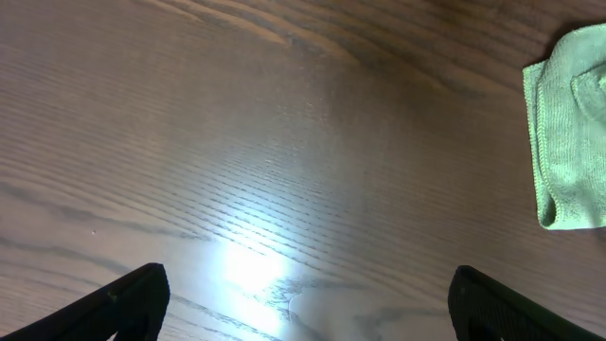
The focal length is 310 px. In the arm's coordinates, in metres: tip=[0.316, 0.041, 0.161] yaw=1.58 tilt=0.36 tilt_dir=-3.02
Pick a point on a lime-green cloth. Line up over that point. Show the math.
Lime-green cloth: at (564, 80)
Where the gripper would land: (311, 190)
Gap right in the image ~ 0.192 m
Gap up in the image ~ 0.090 m
Image right, in the arm's axes = (cos(yaw), sin(yaw)) = (cos(1.58), sin(1.58)) = (-0.009, 1.000)
Image up, in the arm's axes = (-sin(yaw), cos(yaw)) = (-1.000, -0.009)
Move = gap right * image right + gap up * image up = 0.192 * (-0.009, 1.000) + 0.090 * (-1.000, -0.009) = (-0.092, 0.191) m
Target = tip + move = (0.316, 0.041) + (-0.092, 0.191) = (0.224, 0.232) m
Distance to move = sqrt((-0.092)**2 + 0.191**2) = 0.212 m
Already lined up (within 0.02 m)? 0.212 >= 0.02, so no
